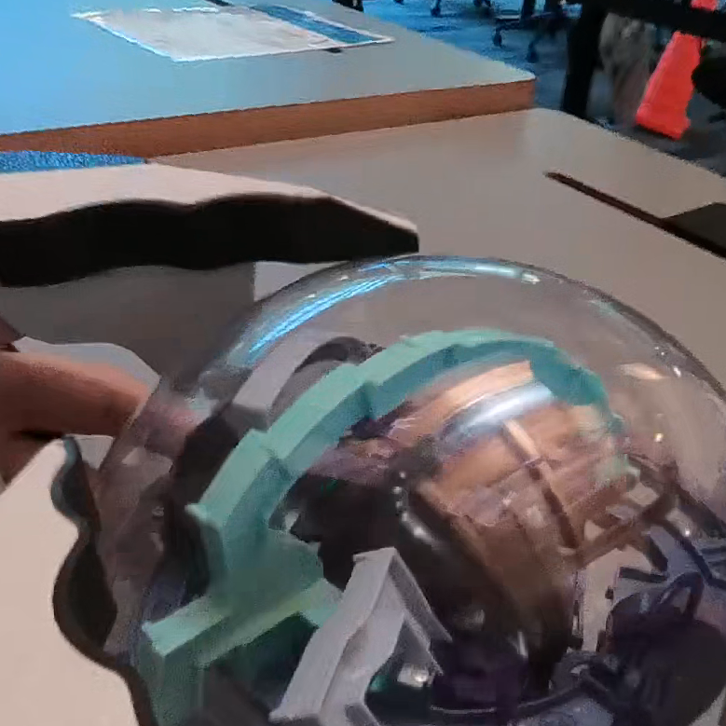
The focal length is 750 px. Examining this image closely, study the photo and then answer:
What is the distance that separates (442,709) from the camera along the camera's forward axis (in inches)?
4.43

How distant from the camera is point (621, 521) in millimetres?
121

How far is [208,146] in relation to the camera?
2.220 ft

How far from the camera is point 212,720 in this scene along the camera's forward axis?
120 mm

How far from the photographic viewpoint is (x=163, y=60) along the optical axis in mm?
804

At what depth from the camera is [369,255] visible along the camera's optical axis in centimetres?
17.5

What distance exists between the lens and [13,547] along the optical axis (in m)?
0.10

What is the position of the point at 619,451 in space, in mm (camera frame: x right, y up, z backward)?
(45, -16, -125)

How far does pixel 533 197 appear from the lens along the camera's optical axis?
64.0cm

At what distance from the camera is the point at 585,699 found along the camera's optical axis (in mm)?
114
